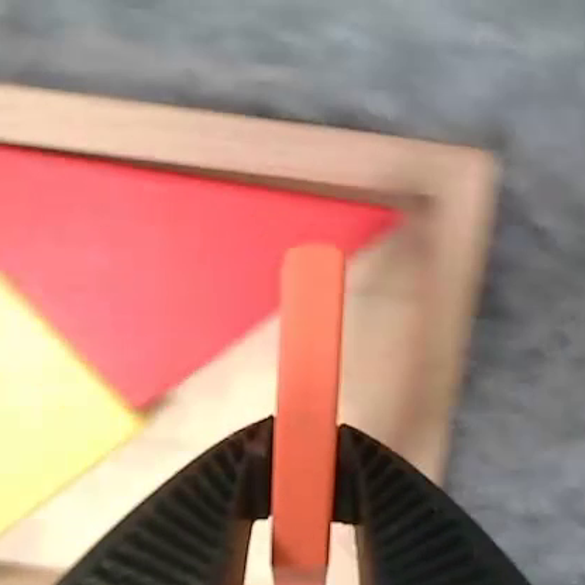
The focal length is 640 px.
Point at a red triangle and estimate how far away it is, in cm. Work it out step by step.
Pixel: (126, 269)
Opposite edges: (107, 382), (142, 166)
Apparent span = sqrt((142 - 107)^2 + (382 - 166)^2) = 219 px
Physical span ≈ 4.3 cm
Depth = focal length * physical span / apparent span = 640 * 4.3 / 219 = 12.6 cm
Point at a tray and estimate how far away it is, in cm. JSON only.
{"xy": [448, 185], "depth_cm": 12.0}
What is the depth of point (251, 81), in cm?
12.3
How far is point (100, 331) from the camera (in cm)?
12.6
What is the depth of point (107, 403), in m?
0.130
